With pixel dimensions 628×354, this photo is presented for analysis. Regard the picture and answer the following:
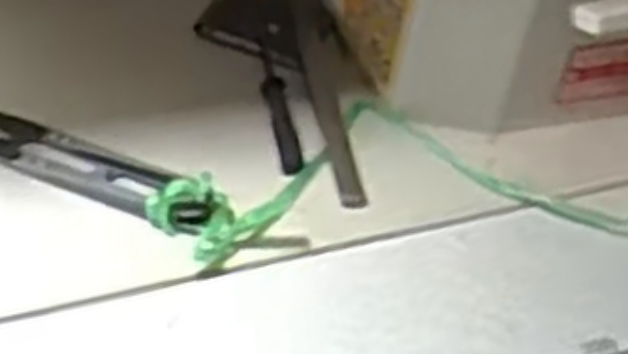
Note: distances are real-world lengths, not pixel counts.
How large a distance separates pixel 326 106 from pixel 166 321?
0.384 ft

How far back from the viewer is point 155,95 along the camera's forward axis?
1.600ft

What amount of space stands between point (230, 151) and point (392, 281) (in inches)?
3.06

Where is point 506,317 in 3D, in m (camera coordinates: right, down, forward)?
(0.061, 0.044, 0.426)

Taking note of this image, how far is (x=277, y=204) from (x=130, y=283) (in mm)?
61

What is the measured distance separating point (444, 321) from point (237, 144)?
10.1 cm

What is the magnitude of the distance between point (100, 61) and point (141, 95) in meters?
0.03

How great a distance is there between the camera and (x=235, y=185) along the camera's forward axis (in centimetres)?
45.4

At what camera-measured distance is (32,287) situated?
0.41m

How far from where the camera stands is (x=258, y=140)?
468 mm

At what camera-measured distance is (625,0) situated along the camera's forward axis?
1.454ft

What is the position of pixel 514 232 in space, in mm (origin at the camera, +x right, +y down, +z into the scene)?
(67, 19, 451)

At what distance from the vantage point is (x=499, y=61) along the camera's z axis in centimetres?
46.8

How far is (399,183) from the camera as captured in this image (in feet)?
1.53

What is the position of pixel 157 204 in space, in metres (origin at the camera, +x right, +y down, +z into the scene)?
(-0.051, 0.009, 0.430)

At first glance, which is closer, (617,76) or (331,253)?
(331,253)

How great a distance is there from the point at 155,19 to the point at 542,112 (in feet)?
0.50

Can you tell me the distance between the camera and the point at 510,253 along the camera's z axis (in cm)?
44.5

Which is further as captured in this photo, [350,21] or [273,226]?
[350,21]

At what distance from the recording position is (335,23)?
0.52m

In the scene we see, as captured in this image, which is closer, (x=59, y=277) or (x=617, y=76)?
(x=59, y=277)
